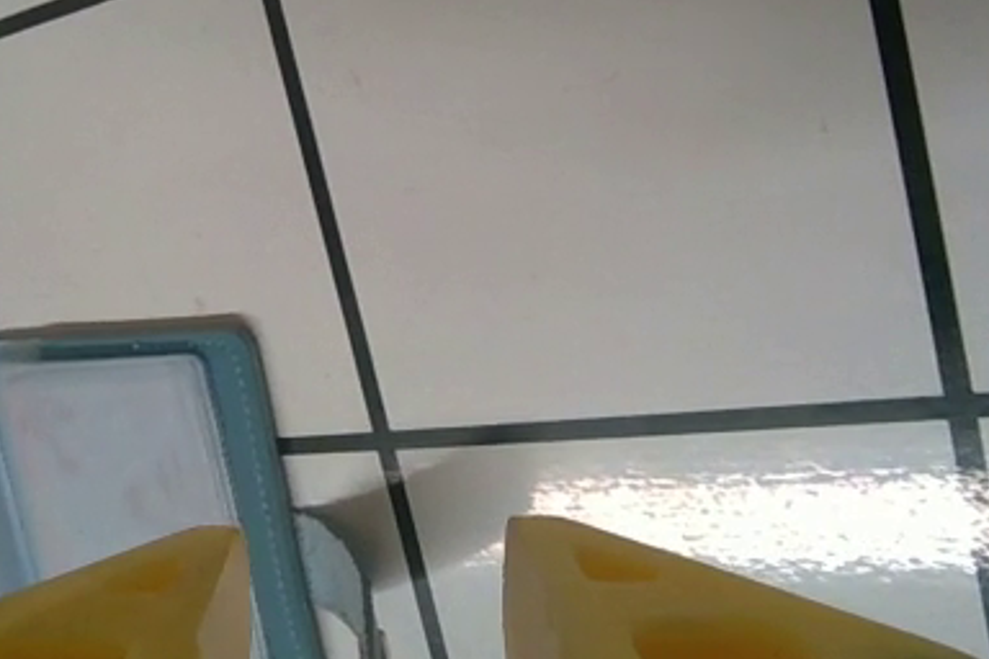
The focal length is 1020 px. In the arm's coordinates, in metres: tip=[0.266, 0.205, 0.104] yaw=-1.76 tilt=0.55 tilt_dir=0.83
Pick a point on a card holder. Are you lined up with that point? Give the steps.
Card holder: at (83, 459)
Spot straight below the gripper: (622, 310)
Error right in the image ≈ -0.115 m
Error up in the image ≈ -0.046 m
Image right, in the arm's axes = (cos(yaw), sin(yaw)) = (cos(-1.76), sin(-1.76)) = (-0.188, -0.982)
Image up, in the arm's axes = (-sin(yaw), cos(yaw)) = (0.982, -0.188)
Move = error right × image right + error up × image up = -0.115 × (-0.188, -0.982) + (-0.046) × (0.982, -0.188) = (-0.024, 0.122) m
Target = tip + move = (0.266, 0.205) + (-0.024, 0.122) = (0.242, 0.327) m
Distance to move = √((-0.024)² + 0.122²) = 0.124 m
Lined up (within 0.02 m)? 0.124 ≥ 0.02, so no
